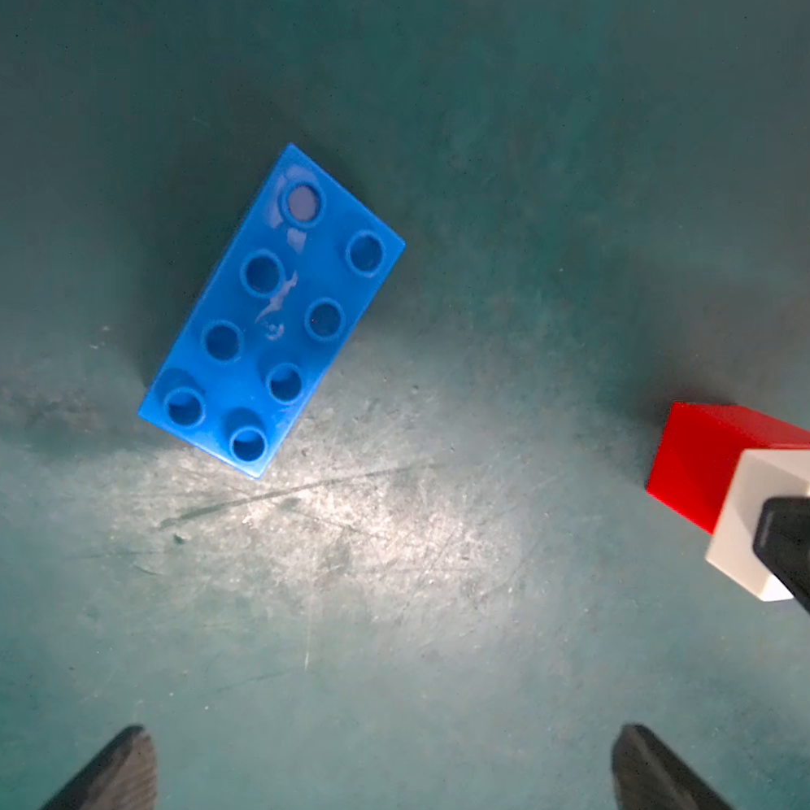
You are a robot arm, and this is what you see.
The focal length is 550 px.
Query: Avoiding the blue brick seen at column 311, row 254: gripper up or down in frame?
[A] up
[B] down
Result: B
Query: which way does the blue brick seen at column 311, row 254 move in the image to get to the white building block seen at column 772, row 471, up or down?
[A] up
[B] down
Result: B
Query: The white building block seen at column 772, row 471: which way does the blue brick seen at column 311, row 254 have to move to get there, right or left?
[A] left
[B] right
Result: B
